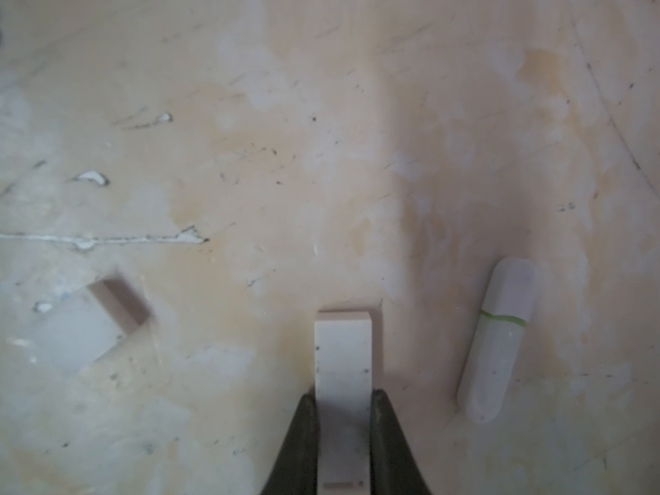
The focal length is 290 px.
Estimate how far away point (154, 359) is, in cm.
8.4
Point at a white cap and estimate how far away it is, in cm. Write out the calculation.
Location: (512, 291)
Edges: (504, 315), (522, 258)
Apparent size = √((522 − 504)² + (315 − 258)²) = 60 px
Actual size ≈ 2.1 cm
Distance = focal length × actual size / apparent size = 290 × 2.1 / 60 = 10.2 cm
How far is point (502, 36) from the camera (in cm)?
10.1
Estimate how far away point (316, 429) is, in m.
0.088
